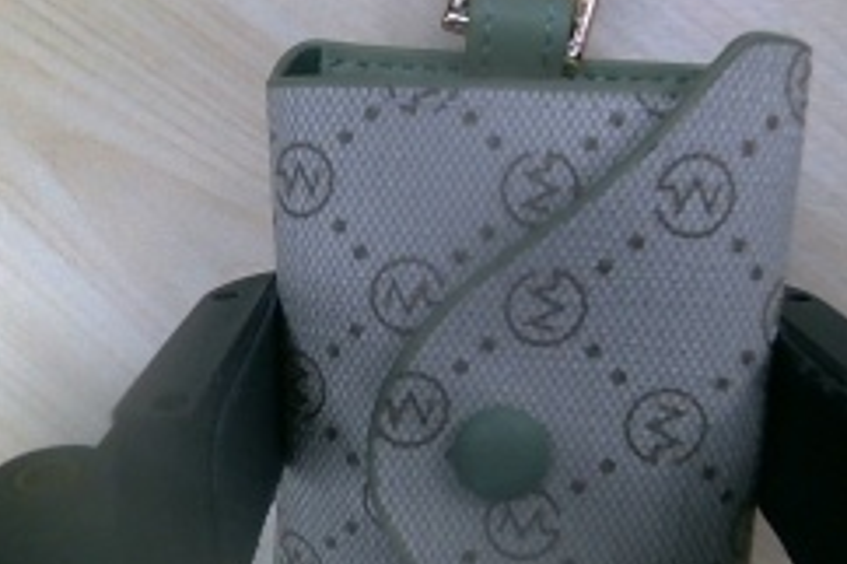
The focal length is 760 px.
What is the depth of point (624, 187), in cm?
7.4
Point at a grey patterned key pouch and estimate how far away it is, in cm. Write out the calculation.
Location: (533, 215)
Edges: (292, 359), (764, 359)
Apparent size = 764 - 292 = 472 px
Physical size ≈ 5.1 cm
Depth = focal length · physical size / apparent size = 760 · 5.1 / 472 = 8.2 cm
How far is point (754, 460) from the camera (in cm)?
8.3
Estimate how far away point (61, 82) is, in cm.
12.8
